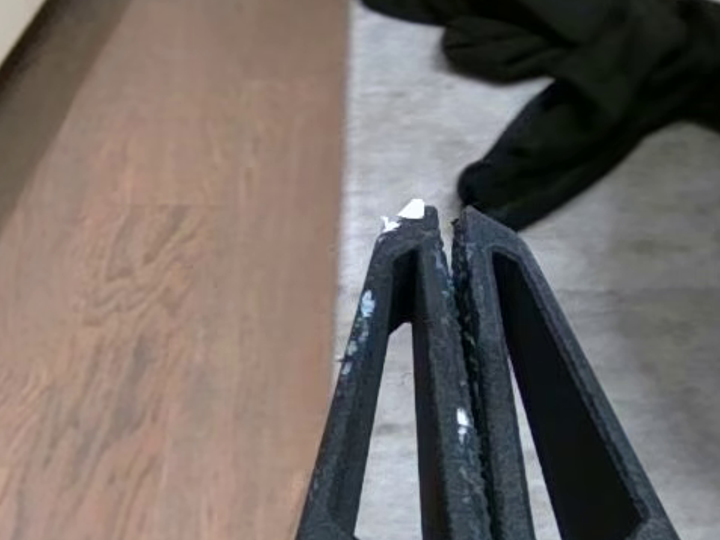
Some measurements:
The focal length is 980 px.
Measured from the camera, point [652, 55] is one hundred twenty-eight centimetres away.
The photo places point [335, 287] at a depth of one hundred nine centimetres.
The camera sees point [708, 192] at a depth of one hundred nineteen centimetres.
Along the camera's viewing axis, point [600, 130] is one hundred twenty-two centimetres out.
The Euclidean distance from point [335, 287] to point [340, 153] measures twenty-six centimetres.
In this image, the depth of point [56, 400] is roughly ninety-eight centimetres.
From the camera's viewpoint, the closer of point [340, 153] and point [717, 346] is point [717, 346].
